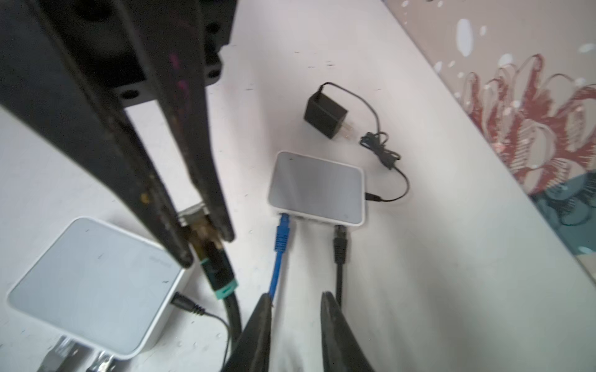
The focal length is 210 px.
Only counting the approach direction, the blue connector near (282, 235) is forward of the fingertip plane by 9.8 centimetres.
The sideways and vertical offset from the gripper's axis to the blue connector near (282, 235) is 1.2 centimetres left and 4.7 centimetres down.
